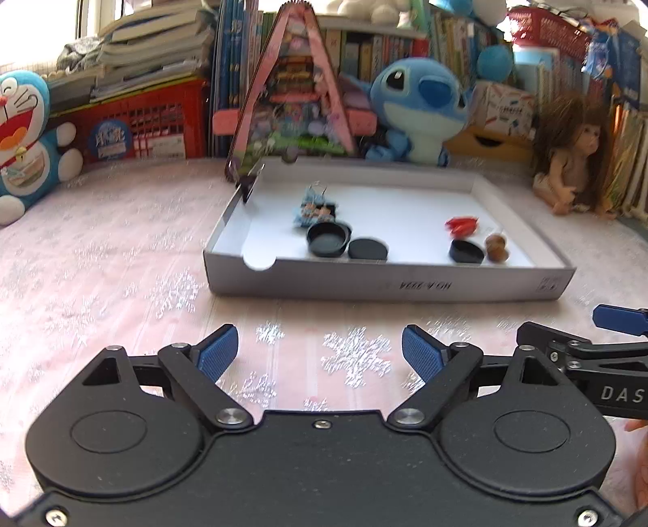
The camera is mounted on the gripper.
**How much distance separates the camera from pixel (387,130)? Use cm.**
roughly 40.2 centimetres

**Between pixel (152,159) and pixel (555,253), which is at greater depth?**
pixel (152,159)

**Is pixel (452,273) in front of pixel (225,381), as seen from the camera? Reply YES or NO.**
NO

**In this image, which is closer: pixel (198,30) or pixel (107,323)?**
pixel (107,323)

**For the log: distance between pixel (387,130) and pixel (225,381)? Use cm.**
roughly 38.4 centimetres

